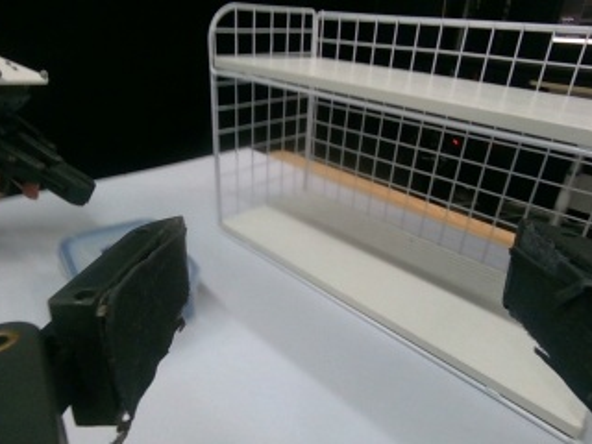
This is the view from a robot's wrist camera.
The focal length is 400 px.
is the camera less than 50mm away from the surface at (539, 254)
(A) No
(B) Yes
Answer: A
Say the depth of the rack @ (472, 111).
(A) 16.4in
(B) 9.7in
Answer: B
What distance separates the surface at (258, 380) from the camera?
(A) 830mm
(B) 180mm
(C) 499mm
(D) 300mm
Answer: D
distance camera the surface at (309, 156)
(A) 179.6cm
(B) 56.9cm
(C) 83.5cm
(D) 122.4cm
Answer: B
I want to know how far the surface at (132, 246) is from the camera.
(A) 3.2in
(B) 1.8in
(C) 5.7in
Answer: A
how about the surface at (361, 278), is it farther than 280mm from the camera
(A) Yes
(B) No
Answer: A
